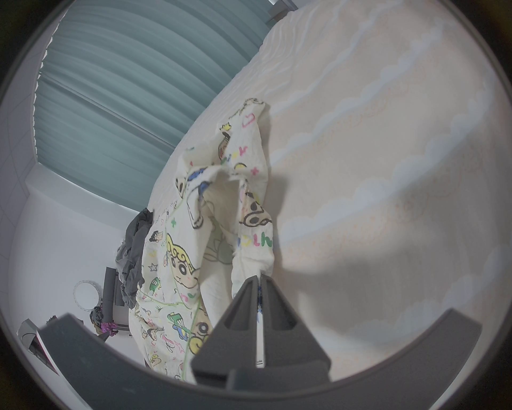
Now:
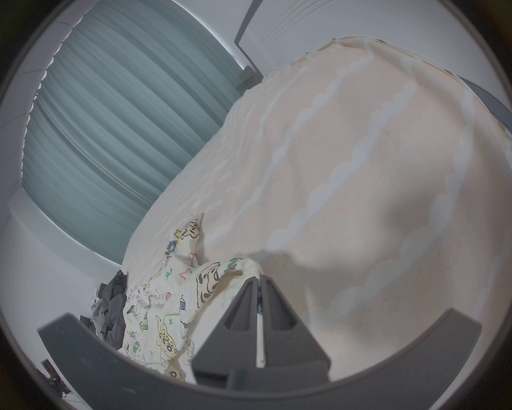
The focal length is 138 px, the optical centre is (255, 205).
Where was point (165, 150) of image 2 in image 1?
[188, 89]
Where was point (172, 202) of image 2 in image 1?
[203, 127]
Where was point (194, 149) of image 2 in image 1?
[220, 87]
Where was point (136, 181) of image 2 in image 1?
[158, 126]
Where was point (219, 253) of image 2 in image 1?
[303, 109]
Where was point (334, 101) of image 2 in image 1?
out of view
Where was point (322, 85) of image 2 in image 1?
out of view
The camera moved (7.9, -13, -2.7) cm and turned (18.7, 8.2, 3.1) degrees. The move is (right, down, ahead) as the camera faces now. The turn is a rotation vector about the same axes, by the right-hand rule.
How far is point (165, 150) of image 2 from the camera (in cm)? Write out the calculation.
Same point in image 1: (188, 89)
Lens distortion: too large to triangulate
Depth ≈ 116.8 cm
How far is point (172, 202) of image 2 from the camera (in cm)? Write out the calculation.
Same point in image 1: (203, 127)
Lens distortion: too large to triangulate
Depth ≈ 59.8 cm
